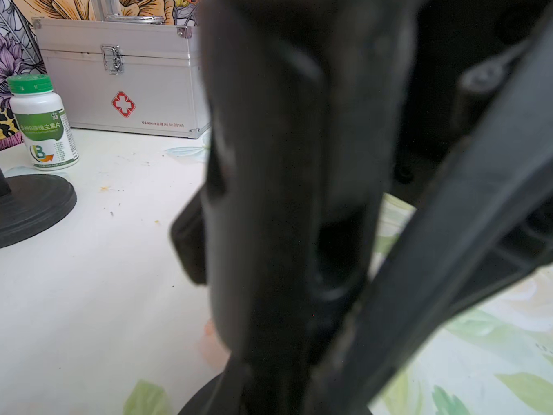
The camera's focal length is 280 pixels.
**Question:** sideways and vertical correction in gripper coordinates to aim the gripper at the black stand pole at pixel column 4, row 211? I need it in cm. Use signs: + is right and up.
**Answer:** -26.7, -5.4

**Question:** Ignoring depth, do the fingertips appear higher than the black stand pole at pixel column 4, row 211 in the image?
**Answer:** no

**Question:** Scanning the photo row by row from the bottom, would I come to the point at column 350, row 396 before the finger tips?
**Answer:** yes

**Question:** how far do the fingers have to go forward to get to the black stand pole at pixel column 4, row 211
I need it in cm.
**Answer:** 16.0

